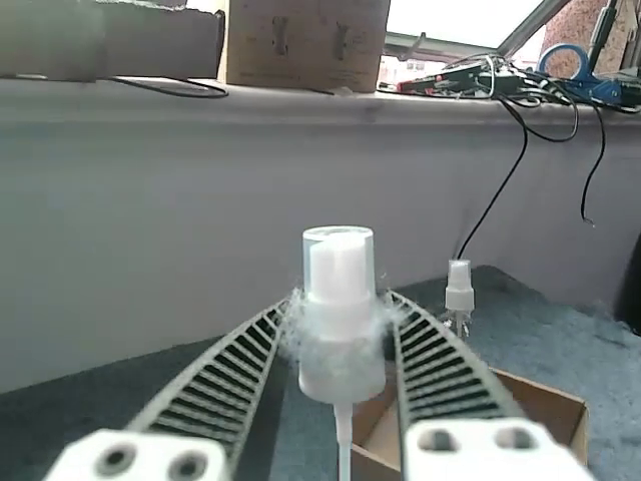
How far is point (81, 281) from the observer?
0.400 m

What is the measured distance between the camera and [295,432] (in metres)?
0.393

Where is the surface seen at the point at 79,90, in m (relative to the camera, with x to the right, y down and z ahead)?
(-0.188, -0.116, 0.355)

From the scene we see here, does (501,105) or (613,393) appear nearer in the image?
(613,393)

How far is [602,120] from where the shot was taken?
83.4cm

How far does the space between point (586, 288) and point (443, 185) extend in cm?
59.4

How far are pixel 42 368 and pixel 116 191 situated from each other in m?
0.171

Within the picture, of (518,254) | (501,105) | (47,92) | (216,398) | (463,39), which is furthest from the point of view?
(463,39)

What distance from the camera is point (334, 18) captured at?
0.489 meters

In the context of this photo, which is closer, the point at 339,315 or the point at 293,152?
the point at 339,315

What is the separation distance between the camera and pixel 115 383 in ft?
1.423

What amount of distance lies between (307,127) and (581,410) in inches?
14.41

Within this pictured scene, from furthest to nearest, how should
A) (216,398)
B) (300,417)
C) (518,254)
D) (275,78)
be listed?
1. (518,254)
2. (275,78)
3. (300,417)
4. (216,398)

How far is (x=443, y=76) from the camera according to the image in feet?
2.340

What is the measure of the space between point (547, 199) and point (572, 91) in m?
0.211

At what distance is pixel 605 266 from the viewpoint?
103.9 centimetres

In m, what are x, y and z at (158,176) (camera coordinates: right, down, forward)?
(-0.147, -0.057, 0.412)

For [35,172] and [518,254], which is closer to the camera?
[35,172]

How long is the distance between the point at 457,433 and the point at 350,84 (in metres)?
0.500

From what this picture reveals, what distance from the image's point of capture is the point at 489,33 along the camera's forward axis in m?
1.271

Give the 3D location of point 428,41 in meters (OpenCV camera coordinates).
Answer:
(0.284, -0.519, 1.192)

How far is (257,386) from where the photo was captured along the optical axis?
0.327 feet

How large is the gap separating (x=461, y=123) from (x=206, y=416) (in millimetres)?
610
